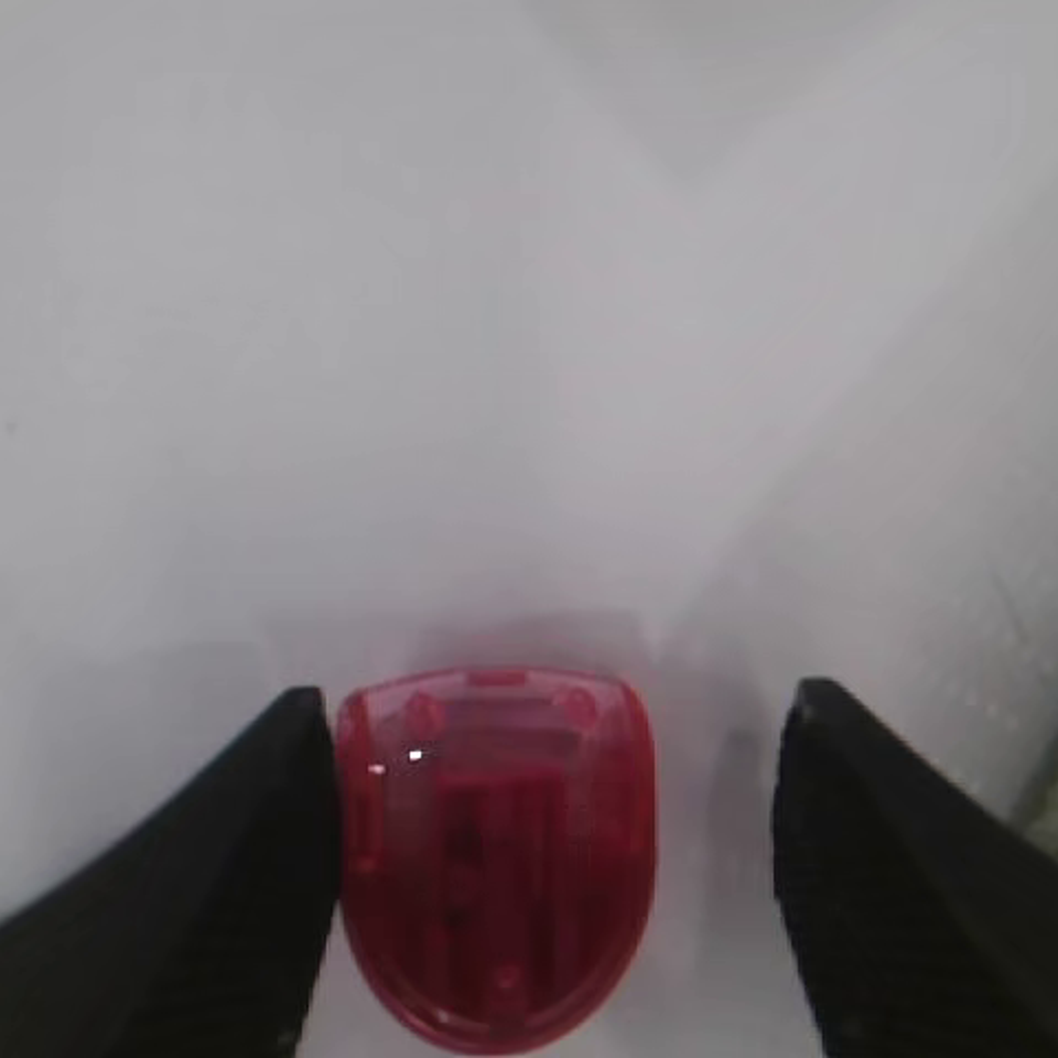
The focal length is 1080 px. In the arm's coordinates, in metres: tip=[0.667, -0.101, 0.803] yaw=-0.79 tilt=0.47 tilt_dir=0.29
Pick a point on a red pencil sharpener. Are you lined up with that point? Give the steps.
Red pencil sharpener: at (497, 849)
Where the gripper would land: (546, 707)
Offset right in the image: about -0.006 m
Offset up in the image: about -0.016 m
Image right, in the arm's axes = (cos(yaw), sin(yaw)) = (cos(-0.79), sin(-0.79)) = (0.704, -0.710)
Image up, in the arm's axes = (-sin(yaw), cos(yaw)) = (0.710, 0.704)
Move = offset right * image right + offset up * image up = -0.006 * (0.704, -0.710) + (-0.016) * (0.710, 0.704) = (-0.016, -0.007) m
Goal = tip + move = (0.667, -0.101) + (-0.016, -0.007) = (0.651, -0.108) m
Distance to move = sqrt((-0.016)^2 + (-0.007)^2) = 0.017 m
Lined up (within 0.02 m)? 0.017 < 0.02, so yes
